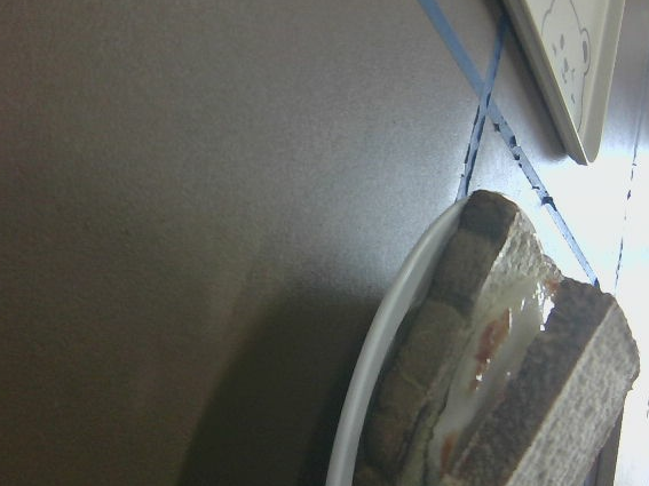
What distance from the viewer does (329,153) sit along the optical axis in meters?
0.178

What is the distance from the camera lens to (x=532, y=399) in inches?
6.48

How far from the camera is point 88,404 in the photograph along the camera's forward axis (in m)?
0.119

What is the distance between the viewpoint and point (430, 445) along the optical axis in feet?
0.529

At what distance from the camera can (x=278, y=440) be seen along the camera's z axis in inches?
6.63

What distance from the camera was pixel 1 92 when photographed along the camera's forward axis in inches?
3.99

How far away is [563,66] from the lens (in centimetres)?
36.7

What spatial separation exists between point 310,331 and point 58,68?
107 mm

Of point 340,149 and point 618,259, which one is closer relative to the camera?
point 340,149

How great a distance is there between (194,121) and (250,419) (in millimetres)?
87

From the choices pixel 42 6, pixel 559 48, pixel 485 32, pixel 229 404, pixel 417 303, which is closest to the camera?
pixel 42 6

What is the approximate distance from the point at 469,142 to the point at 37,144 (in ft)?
0.670

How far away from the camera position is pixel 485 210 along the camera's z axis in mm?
178

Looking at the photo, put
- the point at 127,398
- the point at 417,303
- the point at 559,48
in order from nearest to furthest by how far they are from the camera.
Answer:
the point at 127,398
the point at 417,303
the point at 559,48

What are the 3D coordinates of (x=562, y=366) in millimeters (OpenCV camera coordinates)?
(75, 39, 167)

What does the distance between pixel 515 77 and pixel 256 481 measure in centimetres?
25.6

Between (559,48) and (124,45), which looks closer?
(124,45)

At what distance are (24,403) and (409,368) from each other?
4.20 inches

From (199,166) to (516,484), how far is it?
132 mm

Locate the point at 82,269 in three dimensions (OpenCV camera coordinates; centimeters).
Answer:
(-5.2, 0.6, 11.6)

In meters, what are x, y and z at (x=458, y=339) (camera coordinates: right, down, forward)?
(0.043, 0.031, 0.169)

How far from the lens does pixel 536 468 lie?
0.557 feet

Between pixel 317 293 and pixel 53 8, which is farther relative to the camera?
pixel 317 293
